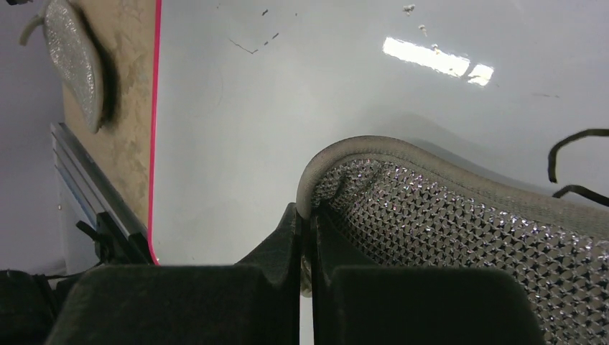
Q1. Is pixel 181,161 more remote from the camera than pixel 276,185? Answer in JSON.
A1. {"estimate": true}

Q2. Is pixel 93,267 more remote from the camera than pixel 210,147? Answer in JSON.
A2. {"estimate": true}

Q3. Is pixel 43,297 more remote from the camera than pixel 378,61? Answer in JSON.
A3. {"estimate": true}

